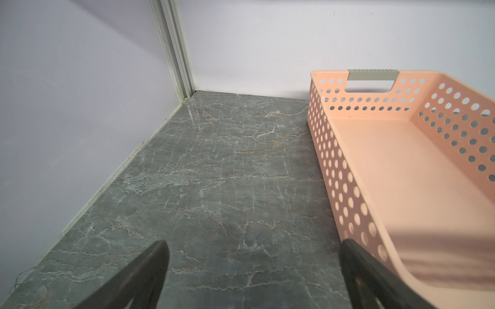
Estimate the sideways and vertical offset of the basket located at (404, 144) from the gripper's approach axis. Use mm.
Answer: It's 252 millimetres right and 28 millimetres down in the gripper's frame.
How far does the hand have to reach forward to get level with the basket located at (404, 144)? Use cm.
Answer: 19.2 centimetres ahead.
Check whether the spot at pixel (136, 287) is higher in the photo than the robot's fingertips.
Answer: No.
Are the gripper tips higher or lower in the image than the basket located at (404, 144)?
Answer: In the image, the gripper tips appear lower than the basket located at (404, 144).
